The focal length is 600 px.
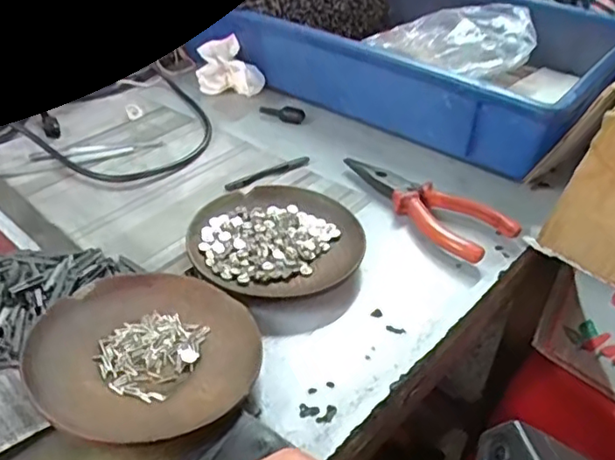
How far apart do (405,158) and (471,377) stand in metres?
0.420

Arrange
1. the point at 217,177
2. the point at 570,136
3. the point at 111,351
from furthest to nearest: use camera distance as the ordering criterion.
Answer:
the point at 217,177
the point at 570,136
the point at 111,351

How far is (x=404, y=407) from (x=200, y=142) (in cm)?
29.3

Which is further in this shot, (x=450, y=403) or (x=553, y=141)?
(x=450, y=403)

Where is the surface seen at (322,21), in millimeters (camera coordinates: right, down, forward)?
(16, -230, 663)

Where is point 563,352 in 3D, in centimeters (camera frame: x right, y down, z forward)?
(21.4, 10.3, 50.5)

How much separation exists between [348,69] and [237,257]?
250 millimetres

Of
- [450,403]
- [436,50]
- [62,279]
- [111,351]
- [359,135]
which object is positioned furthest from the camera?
[450,403]

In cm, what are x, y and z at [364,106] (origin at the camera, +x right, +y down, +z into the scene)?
(5.3, -11.5, 56.0)

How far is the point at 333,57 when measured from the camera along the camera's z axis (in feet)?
1.820

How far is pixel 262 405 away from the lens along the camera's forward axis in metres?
0.304

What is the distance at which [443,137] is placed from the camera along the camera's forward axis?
1.685ft

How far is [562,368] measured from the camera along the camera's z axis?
0.515 m

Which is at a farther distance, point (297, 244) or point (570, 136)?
point (570, 136)

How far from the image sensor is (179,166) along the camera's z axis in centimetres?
49.2

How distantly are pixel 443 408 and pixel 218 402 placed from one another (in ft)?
2.078

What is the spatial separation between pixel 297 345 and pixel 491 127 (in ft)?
0.821

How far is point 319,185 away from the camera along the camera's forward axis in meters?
0.483

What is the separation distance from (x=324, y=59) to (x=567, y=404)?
1.231 feet

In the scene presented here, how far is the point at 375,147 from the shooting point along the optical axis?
0.532 m

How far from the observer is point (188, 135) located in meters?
0.531

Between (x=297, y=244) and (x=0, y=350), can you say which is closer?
(x=0, y=350)

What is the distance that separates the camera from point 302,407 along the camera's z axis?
30.6 centimetres
